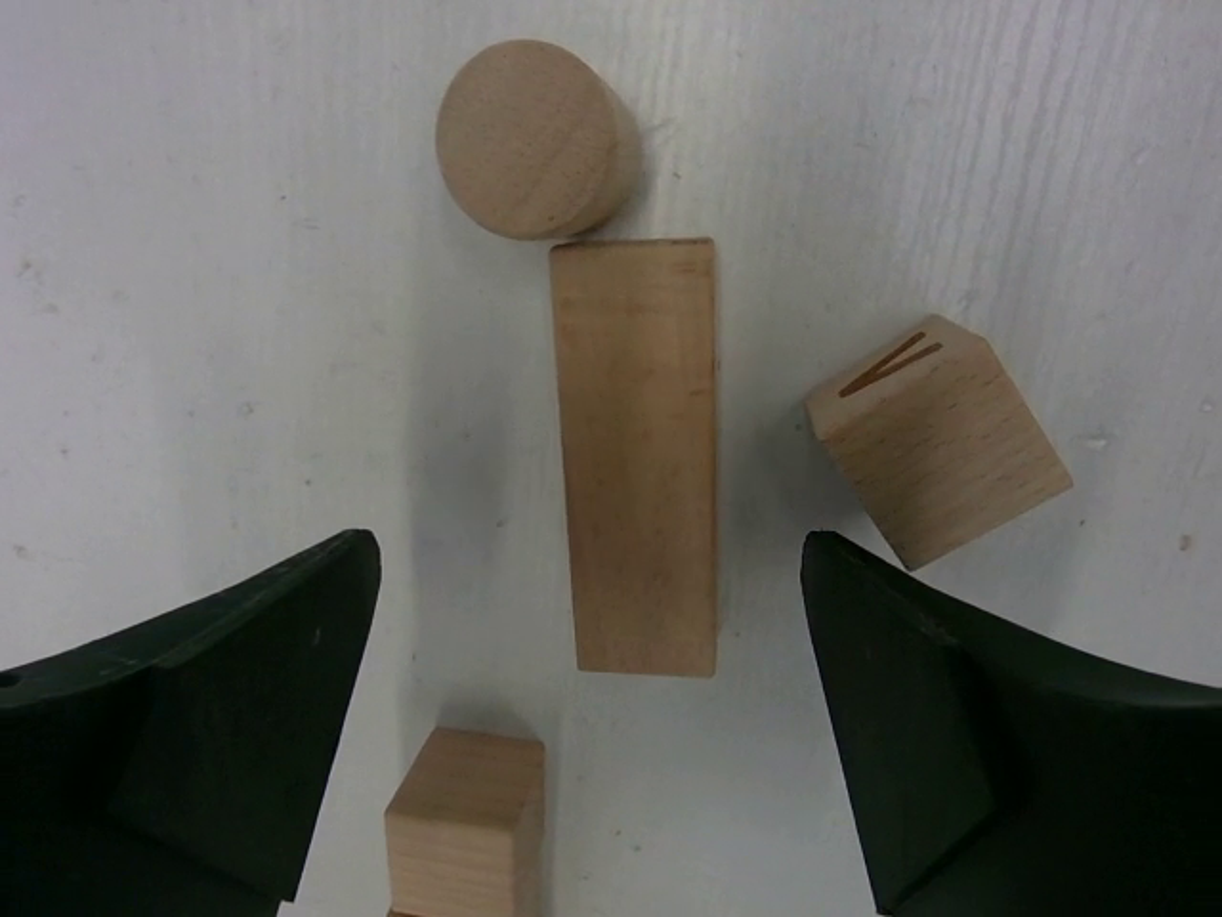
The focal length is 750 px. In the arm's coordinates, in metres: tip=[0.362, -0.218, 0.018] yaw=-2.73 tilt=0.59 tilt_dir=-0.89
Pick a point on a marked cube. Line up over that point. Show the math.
Marked cube: pixel (936, 438)
Going straight down, the gripper lands at: (593, 565)
Error right in the picture ≈ 0.063 m
Error up in the picture ≈ 0.034 m
Picture right, in the arm's axes = (cos(yaw), sin(yaw)) = (cos(-2.73), sin(-2.73)) = (-0.916, -0.400)
Picture up, in the arm's axes = (-sin(yaw), cos(yaw)) = (0.400, -0.916)
Move = error right × picture right + error up × picture up = 0.063 × (-0.916, -0.400) + 0.034 × (0.400, -0.916) = (-0.044, -0.056) m
New position = tip + move = (0.362, -0.218) + (-0.044, -0.056) = (0.318, -0.274) m
Distance to move = √((-0.044)² + (-0.056)²) = 0.071 m
Already lined up (within 0.02 m)? 0.071 ≥ 0.02, so no
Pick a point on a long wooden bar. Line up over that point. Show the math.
Long wooden bar: pixel (636, 455)
Going straight down, the gripper lands at: (593, 565)
Error right in the picture ≈ 0.009 m
Error up in the picture ≈ 0.025 m
Picture right, in the arm's axes = (cos(yaw), sin(yaw)) = (cos(-2.73), sin(-2.73)) = (-0.916, -0.400)
Picture up, in the arm's axes = (-sin(yaw), cos(yaw)) = (0.400, -0.916)
Move = error right × picture right + error up × picture up = 0.009 × (-0.916, -0.400) + 0.025 × (0.400, -0.916) = (0.002, -0.027) m
New position = tip + move = (0.362, -0.218) + (0.002, -0.027) = (0.364, -0.245) m
Distance to move = √(0.002² + (-0.027)²) = 0.027 m
Already lined up (within 0.02 m)? 0.027 ≥ 0.02, so no
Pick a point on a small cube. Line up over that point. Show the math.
Small cube: pixel (464, 818)
Going straight down, the gripper lands at: (593, 565)
Error right in the picture ≈ -0.026 m
Error up in the picture ≈ -0.054 m
Picture right, in the arm's axes = (cos(yaw), sin(yaw)) = (cos(-2.73), sin(-2.73)) = (-0.916, -0.400)
Picture up, in the arm's axes = (-sin(yaw), cos(yaw)) = (0.400, -0.916)
Move = error right × picture right + error up × picture up = -0.026 × (-0.916, -0.400) + (-0.054) × (0.400, -0.916) = (0.002, 0.060) m
New position = tip + move = (0.362, -0.218) + (0.002, 0.060) = (0.364, -0.158) m
Distance to move = √(0.002² + 0.060²) = 0.060 m
Already lined up (within 0.02 m)? 0.060 ≥ 0.02, so no
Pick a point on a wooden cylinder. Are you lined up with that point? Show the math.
Wooden cylinder: pixel (535, 138)
Going straight down, the gripper lands at: (593, 565)
Error right in the picture ≈ -0.006 m
Error up in the picture ≈ 0.082 m
Picture right, in the arm's axes = (cos(yaw), sin(yaw)) = (cos(-2.73), sin(-2.73)) = (-0.916, -0.400)
Picture up, in the arm's axes = (-sin(yaw), cos(yaw)) = (0.400, -0.916)
Move = error right × picture right + error up × picture up = -0.006 × (-0.916, -0.400) + 0.082 × (0.400, -0.916) = (0.038, -0.073) m
New position = tip + move = (0.362, -0.218) + (0.038, -0.073) = (0.400, -0.291) m
Distance to move = √(0.038² + (-0.073)²) = 0.082 m
Lined up (within 0.02 m)? 0.082 ≥ 0.02, so no
